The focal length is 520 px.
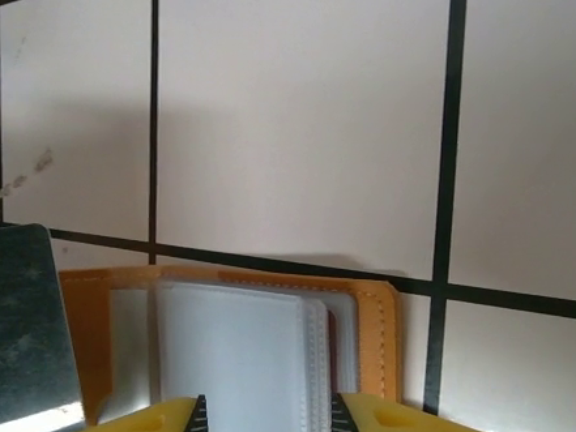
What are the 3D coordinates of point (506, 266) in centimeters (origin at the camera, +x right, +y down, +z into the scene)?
(5.0, 1.2, 12.0)

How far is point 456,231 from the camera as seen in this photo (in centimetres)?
12.6

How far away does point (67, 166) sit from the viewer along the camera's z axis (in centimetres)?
20.3

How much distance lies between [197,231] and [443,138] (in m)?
0.082

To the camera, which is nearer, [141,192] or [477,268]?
[477,268]

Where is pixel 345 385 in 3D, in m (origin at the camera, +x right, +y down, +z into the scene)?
(0.015, 0.044, 0.133)

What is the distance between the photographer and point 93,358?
0.182 metres

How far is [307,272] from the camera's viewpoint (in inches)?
5.81

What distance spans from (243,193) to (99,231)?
0.231ft

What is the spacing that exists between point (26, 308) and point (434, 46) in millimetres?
119

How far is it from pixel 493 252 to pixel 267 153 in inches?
2.67

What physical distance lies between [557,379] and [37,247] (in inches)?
4.98

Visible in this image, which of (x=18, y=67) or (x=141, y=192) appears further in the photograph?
(x=18, y=67)

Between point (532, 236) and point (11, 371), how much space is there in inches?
5.06

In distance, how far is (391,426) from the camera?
0.076m

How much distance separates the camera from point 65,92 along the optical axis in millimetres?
201

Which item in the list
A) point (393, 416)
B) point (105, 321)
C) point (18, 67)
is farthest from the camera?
point (18, 67)

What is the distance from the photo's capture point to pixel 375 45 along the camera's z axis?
0.134m

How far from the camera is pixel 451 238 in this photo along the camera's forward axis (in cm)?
12.6

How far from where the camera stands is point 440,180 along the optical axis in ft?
0.417

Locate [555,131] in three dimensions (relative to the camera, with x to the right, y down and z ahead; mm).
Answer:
(57, -18, 114)

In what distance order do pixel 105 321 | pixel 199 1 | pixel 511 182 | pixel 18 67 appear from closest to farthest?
pixel 511 182 < pixel 199 1 < pixel 105 321 < pixel 18 67

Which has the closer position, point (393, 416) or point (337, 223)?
point (393, 416)
